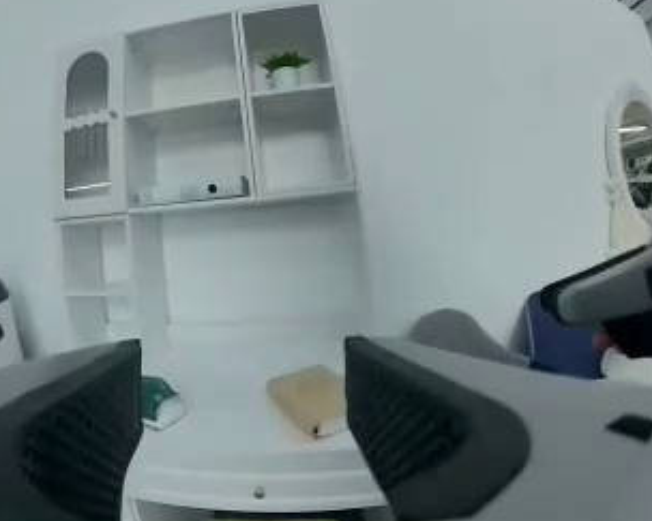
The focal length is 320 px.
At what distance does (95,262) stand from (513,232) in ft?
5.406

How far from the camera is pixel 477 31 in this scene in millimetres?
1163

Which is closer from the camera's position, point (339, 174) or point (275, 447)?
point (275, 447)

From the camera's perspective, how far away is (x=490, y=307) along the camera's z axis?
128.6 centimetres

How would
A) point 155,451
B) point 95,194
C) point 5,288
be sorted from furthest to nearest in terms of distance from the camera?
point 5,288, point 95,194, point 155,451

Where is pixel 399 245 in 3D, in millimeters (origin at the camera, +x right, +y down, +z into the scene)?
(273, -51, 1227)

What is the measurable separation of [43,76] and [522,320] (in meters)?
2.392

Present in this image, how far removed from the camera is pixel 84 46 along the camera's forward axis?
0.770 meters

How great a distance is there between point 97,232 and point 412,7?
1637 mm

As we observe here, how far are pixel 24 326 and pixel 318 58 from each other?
1755 mm

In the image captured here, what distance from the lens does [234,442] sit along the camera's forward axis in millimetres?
640

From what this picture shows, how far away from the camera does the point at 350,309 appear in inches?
48.27

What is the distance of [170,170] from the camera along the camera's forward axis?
1.104 m

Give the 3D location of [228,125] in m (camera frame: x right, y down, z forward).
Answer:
(-0.353, -0.499, 1.090)

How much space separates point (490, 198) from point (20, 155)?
81.76 inches

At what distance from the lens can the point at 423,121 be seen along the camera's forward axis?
1183 mm

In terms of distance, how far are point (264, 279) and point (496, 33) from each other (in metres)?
1.437

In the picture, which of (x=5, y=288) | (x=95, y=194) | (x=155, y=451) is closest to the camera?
(x=155, y=451)

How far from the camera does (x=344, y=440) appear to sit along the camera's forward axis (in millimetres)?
651

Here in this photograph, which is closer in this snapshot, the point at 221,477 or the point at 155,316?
the point at 221,477

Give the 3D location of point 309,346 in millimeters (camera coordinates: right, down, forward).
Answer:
(-50, 296, 1144)

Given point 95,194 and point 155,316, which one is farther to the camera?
point 155,316

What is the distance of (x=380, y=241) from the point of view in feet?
3.997
